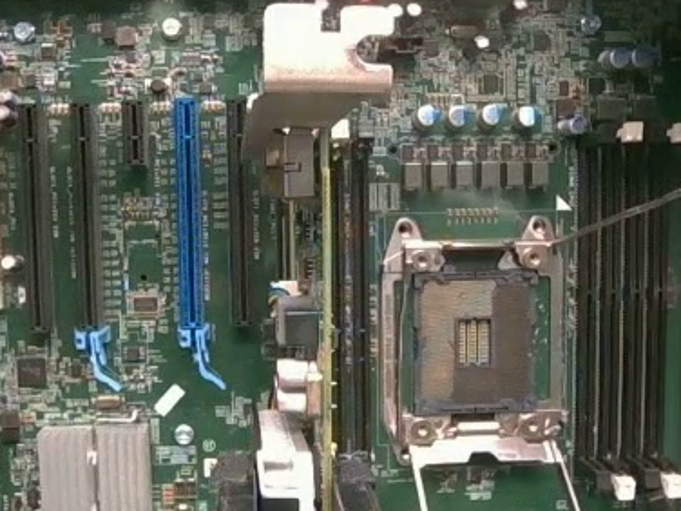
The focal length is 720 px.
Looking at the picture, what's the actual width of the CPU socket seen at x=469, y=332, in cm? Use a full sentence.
The true width of the CPU socket seen at x=469, y=332 is 7.6 cm.
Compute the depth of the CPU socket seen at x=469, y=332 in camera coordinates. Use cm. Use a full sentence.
The estimated depth of the CPU socket seen at x=469, y=332 from the camera is 29.5 cm.
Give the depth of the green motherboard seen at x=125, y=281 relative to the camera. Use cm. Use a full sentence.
The distance between the lens and the green motherboard seen at x=125, y=281 is 29.0 cm.
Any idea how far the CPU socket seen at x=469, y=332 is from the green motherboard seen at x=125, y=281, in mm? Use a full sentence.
A string stretched from the CPU socket seen at x=469, y=332 to the green motherboard seen at x=125, y=281 would measure 143 mm.
